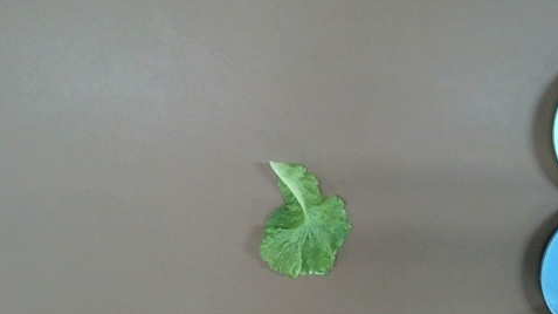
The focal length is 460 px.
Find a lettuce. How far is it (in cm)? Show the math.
Position in the image: (303, 230)
Edges: (301, 275), (313, 174)
Apparent span = √((313 − 301)² + (275 − 174)²) = 102 px
Physical span ≈ 14.0 cm
Depth = focal length × physical span ÷ apparent span = 460 × 14.0 ÷ 102 = 63.1 cm
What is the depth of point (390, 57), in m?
0.60
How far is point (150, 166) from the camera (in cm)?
61.4
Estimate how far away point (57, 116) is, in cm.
60.1
